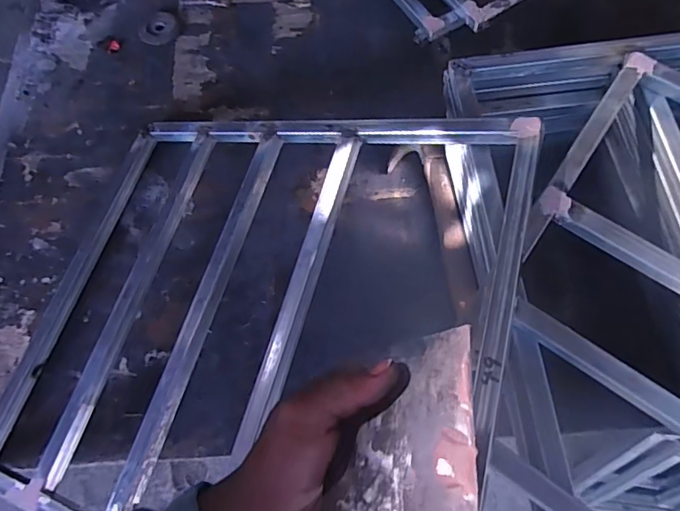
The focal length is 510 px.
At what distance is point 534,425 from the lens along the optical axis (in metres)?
0.445

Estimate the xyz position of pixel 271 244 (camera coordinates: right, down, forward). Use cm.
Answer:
(-9.1, -1.5, 67.8)

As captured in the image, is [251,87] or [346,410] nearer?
[346,410]

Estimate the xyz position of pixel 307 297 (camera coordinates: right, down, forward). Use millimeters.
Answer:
(-34, 42, 526)

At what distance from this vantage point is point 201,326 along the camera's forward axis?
1.833 ft

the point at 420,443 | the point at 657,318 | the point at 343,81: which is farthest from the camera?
the point at 343,81

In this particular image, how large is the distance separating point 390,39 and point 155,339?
0.564 meters

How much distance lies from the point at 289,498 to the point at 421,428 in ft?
0.275

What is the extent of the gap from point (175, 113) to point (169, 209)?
192mm

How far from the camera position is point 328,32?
0.803 m

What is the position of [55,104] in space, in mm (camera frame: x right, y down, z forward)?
(-447, -237, 781)

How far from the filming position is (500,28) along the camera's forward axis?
2.523 ft

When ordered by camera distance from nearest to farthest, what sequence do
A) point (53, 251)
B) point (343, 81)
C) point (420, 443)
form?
1. point (420, 443)
2. point (53, 251)
3. point (343, 81)

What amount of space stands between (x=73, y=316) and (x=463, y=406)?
21.91 inches

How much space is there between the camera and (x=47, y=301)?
66.4cm

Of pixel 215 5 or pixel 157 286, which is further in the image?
pixel 215 5

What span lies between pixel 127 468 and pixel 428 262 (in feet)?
1.334

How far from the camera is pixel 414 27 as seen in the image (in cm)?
77.8

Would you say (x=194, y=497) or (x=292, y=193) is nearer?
(x=194, y=497)

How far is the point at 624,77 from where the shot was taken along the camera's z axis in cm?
52.6

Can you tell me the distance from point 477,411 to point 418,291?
256 mm

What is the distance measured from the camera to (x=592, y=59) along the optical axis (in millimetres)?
572

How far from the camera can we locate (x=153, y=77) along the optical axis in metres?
0.786
